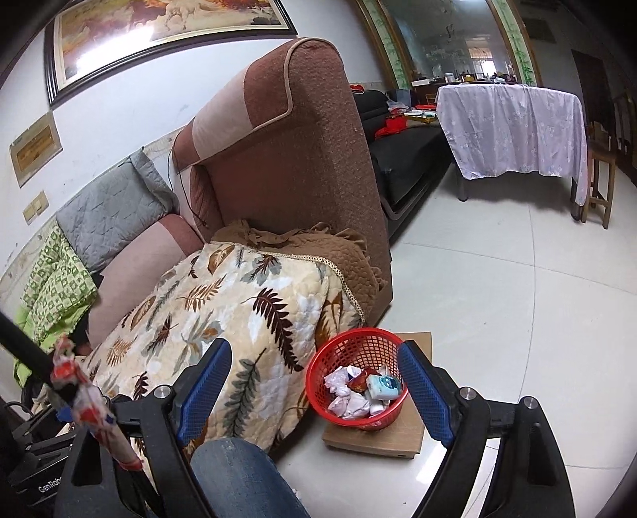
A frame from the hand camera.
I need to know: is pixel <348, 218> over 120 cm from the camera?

no

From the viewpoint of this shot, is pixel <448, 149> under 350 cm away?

yes

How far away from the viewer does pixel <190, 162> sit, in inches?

about 36 in

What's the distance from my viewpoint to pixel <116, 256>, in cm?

about 84 cm

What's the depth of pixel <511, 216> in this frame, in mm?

about 1065 mm

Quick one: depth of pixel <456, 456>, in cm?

about 5 cm

